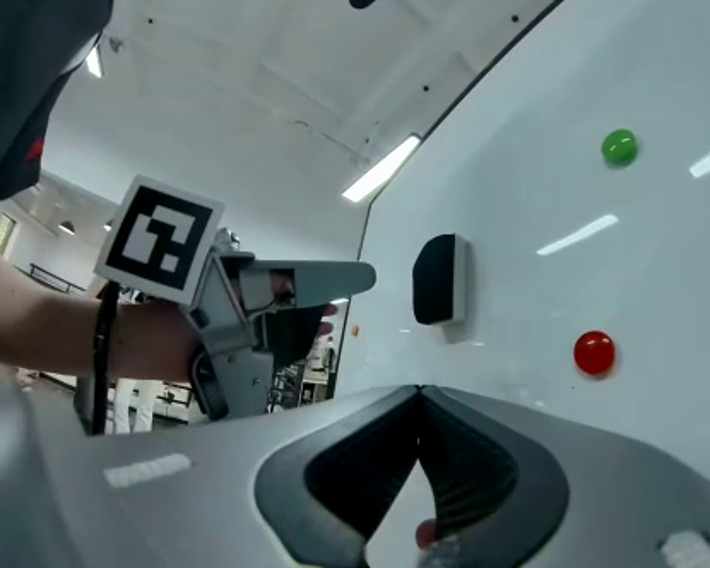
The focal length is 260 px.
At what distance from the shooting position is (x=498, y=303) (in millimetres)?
230

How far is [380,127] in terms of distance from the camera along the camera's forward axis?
2715mm

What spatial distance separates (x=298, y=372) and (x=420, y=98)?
12.027ft

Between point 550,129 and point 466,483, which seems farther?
point 550,129

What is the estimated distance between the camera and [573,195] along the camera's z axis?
16.2 centimetres

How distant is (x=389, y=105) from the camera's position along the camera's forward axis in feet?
7.86

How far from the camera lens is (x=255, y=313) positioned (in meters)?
0.17

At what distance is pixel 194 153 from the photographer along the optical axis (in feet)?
11.61

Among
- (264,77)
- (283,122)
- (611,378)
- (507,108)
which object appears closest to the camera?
(611,378)

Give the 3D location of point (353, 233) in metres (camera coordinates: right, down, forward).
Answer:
(-0.043, -0.851, 4.358)

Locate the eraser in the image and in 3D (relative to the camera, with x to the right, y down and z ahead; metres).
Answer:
(437, 278), at (0.095, -0.006, 0.291)

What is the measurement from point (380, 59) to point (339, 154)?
4.822 ft

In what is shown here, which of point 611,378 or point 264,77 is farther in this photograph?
point 264,77

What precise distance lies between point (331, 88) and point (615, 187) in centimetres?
308.2

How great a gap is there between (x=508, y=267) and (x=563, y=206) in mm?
81

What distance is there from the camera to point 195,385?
0.16 metres

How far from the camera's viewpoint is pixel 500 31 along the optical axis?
128.6 cm

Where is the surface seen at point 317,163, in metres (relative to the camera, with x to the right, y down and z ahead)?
(-0.594, -1.714, 3.547)
